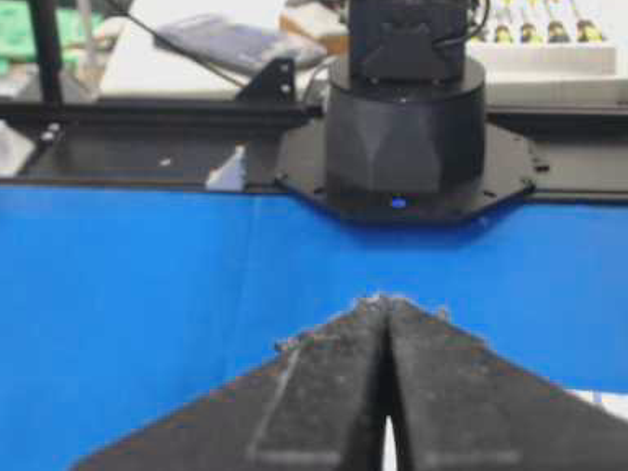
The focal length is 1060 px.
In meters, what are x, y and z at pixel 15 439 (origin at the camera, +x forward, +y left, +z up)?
(0.550, 0.152, -0.104)

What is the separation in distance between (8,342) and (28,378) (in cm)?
3.9

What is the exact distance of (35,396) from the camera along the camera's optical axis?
1.906 feet

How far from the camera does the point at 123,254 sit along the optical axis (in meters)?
0.72

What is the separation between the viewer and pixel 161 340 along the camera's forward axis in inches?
24.82

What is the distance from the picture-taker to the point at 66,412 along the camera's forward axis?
57.3 cm

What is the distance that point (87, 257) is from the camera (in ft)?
2.33

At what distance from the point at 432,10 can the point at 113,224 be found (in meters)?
0.26

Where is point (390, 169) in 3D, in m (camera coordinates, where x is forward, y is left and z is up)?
(0.748, -0.053, 0.047)

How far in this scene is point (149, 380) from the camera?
59.9cm

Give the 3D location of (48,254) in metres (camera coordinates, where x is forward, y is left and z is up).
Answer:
(0.713, 0.174, -0.013)

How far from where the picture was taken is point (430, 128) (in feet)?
2.40

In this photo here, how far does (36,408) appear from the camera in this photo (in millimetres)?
573

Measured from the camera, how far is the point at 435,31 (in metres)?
0.69
